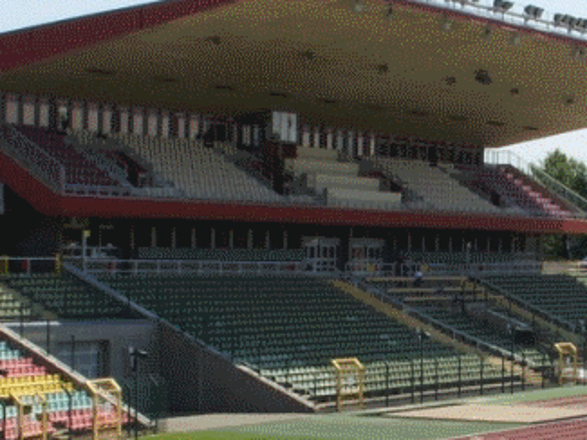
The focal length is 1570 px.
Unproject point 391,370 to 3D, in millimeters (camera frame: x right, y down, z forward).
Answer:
(2820, 4367, 45304)

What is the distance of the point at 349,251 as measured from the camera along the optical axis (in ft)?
194

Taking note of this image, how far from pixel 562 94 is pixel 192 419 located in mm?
25907

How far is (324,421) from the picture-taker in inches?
1534

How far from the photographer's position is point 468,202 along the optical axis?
63991 millimetres

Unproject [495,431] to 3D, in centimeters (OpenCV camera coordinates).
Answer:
(468, 492, 3604)

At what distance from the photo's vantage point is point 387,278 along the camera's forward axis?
5586cm

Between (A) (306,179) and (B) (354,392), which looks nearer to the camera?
(B) (354,392)

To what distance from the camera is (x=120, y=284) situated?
151 ft

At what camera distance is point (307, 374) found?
43.2m

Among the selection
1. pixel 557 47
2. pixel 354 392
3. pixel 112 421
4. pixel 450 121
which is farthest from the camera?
pixel 450 121

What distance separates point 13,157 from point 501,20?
15526 mm

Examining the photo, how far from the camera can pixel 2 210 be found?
48.3 m

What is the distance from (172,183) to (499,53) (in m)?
11.7

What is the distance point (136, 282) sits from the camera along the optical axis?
4659 centimetres

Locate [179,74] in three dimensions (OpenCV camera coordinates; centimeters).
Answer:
(-360, -463, 5058)

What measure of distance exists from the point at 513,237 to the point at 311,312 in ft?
70.5

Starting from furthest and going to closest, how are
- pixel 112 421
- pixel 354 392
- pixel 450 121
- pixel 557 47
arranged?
pixel 450 121, pixel 557 47, pixel 354 392, pixel 112 421

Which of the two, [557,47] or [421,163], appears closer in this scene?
[557,47]

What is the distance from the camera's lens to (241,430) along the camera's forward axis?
122 ft

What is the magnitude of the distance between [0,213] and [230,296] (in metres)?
7.41

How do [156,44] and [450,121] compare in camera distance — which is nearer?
[156,44]

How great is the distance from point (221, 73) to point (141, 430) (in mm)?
17952
